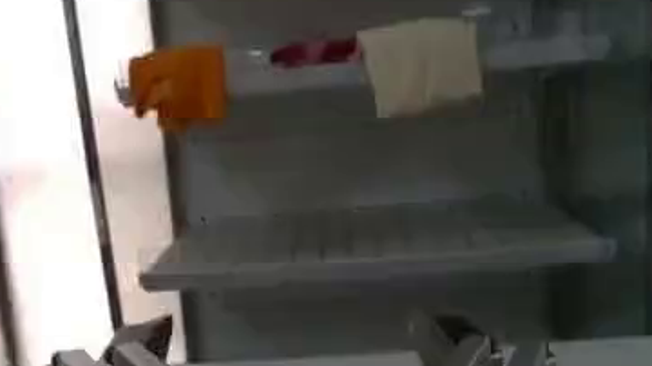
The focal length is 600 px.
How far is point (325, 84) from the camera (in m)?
1.12
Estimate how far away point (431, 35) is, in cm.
106.6
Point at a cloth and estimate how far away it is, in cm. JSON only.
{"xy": [421, 55], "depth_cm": 106.9}
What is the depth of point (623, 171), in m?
1.08
